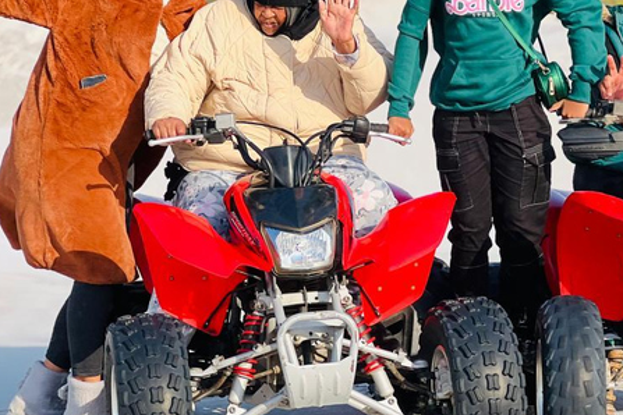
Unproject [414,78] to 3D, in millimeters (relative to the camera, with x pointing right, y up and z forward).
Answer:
(431, 538, 7024)

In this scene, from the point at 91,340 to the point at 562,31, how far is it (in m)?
22.6

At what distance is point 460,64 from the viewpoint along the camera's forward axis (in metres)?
7.10

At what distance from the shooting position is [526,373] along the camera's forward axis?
22.9 feet

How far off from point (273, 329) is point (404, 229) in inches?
25.3

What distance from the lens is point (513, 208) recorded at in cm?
718

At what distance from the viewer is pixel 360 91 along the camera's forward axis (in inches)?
273

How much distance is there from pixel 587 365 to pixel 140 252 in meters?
2.07

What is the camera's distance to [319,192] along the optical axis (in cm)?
617

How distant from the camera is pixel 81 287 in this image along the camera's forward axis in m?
7.51

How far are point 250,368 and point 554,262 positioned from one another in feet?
5.12

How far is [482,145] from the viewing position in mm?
7144

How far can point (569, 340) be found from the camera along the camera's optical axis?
599cm

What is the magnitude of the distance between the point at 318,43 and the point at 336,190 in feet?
3.26

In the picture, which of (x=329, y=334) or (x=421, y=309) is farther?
(x=421, y=309)

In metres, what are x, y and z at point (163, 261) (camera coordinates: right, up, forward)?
(-0.55, -0.20, 6.31)

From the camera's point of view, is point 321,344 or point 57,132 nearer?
point 321,344

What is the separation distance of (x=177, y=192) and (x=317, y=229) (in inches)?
40.5

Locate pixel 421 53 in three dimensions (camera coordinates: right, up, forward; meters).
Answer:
(0.47, 0.66, 7.15)

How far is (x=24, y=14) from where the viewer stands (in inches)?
293
